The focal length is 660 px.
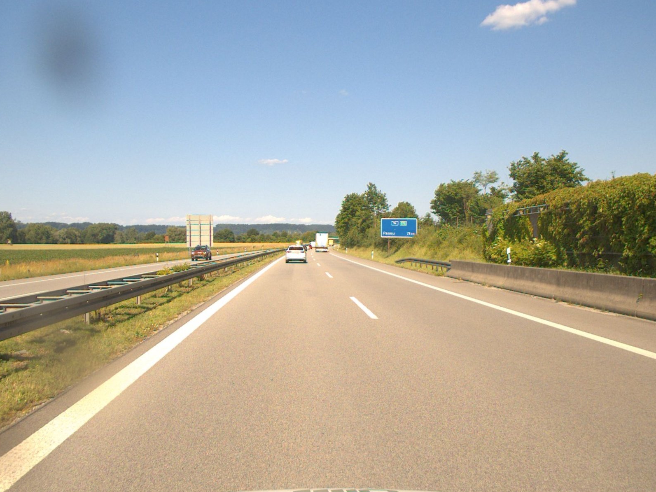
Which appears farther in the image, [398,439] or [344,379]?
[344,379]

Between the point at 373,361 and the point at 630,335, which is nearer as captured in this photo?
the point at 373,361

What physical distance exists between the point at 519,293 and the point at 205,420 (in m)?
18.6

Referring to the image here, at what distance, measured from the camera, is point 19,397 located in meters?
6.15

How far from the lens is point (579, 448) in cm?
517

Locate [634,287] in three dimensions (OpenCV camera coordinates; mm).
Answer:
(7440, 951, 16371)

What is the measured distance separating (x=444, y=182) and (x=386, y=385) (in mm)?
60838

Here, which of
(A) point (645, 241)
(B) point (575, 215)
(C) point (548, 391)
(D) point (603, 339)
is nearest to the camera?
(C) point (548, 391)

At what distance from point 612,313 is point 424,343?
808 centimetres

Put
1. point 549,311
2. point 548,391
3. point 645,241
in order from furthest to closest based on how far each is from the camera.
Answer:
1. point 645,241
2. point 549,311
3. point 548,391

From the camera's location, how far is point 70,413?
5836 millimetres

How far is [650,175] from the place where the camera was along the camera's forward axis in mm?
19134

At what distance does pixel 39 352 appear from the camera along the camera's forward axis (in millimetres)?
8826

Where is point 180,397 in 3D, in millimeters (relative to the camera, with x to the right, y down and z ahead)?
(-1463, 1431, 6580)

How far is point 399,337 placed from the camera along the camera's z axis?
1109cm

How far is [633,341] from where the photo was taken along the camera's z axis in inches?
445

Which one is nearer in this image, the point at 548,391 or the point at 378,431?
the point at 378,431

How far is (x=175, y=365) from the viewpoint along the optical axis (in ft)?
27.1

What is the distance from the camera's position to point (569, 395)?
6991 mm

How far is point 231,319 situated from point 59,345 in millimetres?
4663

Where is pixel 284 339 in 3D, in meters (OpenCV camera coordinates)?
(-0.70, 1.44, 10.72)

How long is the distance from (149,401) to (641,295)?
1324cm

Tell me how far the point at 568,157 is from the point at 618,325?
93.6ft
